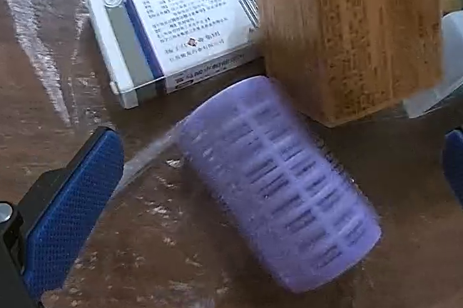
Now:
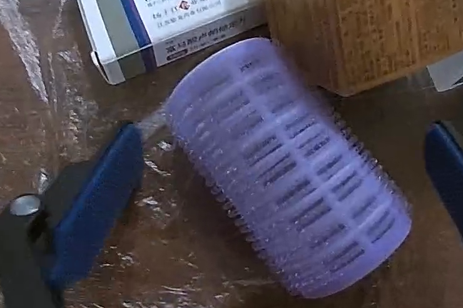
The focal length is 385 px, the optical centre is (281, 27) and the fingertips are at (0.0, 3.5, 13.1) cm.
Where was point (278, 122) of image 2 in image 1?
[275, 148]
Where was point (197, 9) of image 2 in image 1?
[203, 46]
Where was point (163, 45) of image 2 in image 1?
[174, 77]
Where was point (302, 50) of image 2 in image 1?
[295, 86]
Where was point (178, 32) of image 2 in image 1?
[187, 66]
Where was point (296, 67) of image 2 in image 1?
[289, 100]
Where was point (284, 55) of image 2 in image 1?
[279, 90]
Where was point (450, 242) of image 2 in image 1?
[418, 248]
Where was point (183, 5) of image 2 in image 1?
[191, 43]
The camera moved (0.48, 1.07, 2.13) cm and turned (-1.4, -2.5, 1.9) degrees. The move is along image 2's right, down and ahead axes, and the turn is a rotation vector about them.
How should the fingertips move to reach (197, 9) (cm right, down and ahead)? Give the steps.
In image 1: (203, 46)
Lens distortion: small
Without the rotation = (203, 46) rotated by (1.4, 2.5, -1.9) degrees = (221, 39)
Disparity in y = 39 − 9 = 30 px
Pixels from centre = 39 − 27 = 12 px
Depth = (focal length × move down − pixels from centre × move ahead) / disparity = (385 × 1.07 − 12 × 2.13) / 30 = (411.95 − 25.56) / 30 = 386.39 / 30 = 12.9 cm
Right of the camera = (x − centre x) × depth / focal length = (197 − 281) × 12.9 / 385 = -2.8 cm
Down from the camera = (y − centre y) × depth / focal length = (9 − 27) × 12.9 / 385 = -0.6 cm
From the fingertips = (right, down, depth) − fingertips = (-2.8, -0.6, 12.9) − (0.0, 3.5, 13.1) = (-2.8, -4.1, -0.2) cm
Would the fingertips close on that exact spot? no
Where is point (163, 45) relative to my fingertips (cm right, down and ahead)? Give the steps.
In image 1: (174, 77)
Lens distortion: small
Without the rotation = (174, 77) rotated by (1.4, 2.5, -1.9) degrees = (194, 70)
Disparity in x = 194 − 163 = 31 px
Pixels from centre = 194 − 281 = -87 px
Depth = (focal length × move right − pixels from centre × move ahead) / disparity = (385 × 0.48 − (-87) × 2.13) / 31 = (184.8 − (-185.31)) / 31 = 370.11 / 31 = 11.9 cm
Right of the camera ≈ -3.8 cm
Down from the camera ≈ 0.6 cm
From the fingertips = (right, down, depth) − fingertips = (-3.8, 0.6, 11.9) − (0.0, 3.5, 13.1) = (-3.8, -2.9, -1.2) cm
Would the fingertips close on that exact spot? no
